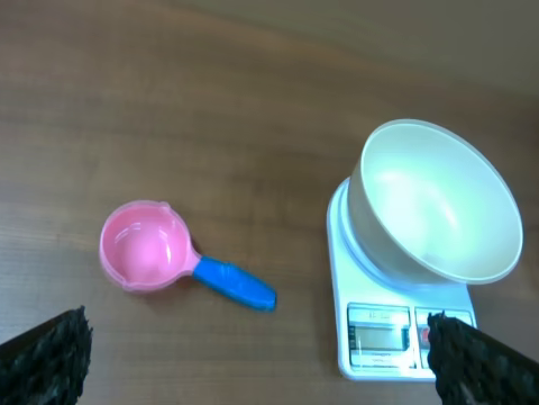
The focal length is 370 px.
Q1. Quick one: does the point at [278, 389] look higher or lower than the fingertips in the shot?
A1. lower

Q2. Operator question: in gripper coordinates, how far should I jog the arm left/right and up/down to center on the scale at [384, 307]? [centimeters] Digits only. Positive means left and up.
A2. [-11.2, -16.8]

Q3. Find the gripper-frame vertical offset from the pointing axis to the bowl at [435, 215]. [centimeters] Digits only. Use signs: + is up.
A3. -11.3

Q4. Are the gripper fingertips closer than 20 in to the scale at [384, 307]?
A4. yes

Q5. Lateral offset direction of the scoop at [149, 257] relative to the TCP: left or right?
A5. left

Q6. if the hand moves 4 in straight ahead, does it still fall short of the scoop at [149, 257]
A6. yes

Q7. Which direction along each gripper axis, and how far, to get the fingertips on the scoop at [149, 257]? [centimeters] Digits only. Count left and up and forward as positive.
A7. [10.4, -11.3, 19.8]

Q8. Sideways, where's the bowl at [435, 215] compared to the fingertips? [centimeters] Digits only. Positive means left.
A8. -18.2

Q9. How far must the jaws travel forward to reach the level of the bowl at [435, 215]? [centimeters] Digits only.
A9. 27.7

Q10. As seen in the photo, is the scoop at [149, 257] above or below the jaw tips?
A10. above

